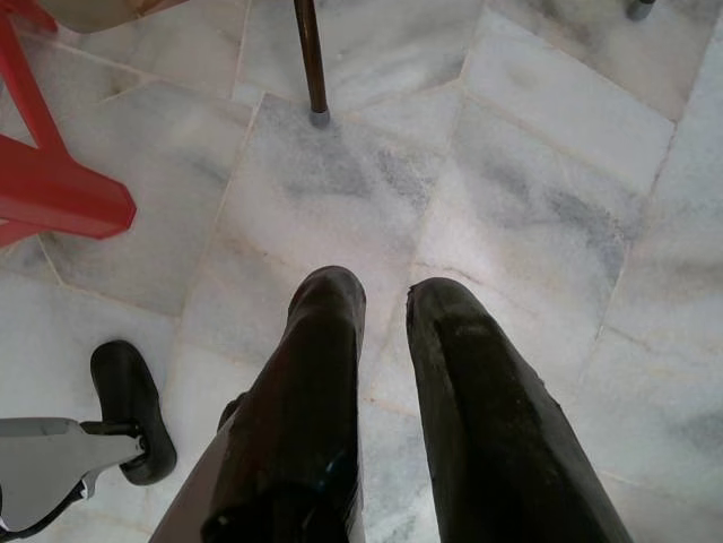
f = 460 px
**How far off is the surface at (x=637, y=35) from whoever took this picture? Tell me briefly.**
Approximately 0.669 m.

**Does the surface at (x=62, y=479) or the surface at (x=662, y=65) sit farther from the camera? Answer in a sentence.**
The surface at (x=662, y=65), it's more distant.

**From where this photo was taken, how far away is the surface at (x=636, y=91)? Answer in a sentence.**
Its depth is about 0.670 m.

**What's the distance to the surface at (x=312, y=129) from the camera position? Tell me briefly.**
About 0.647 m from the camera.

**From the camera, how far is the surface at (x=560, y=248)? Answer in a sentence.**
I'd say 0.662 m.

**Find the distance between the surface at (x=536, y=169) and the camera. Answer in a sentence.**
It's 0.662 m away.

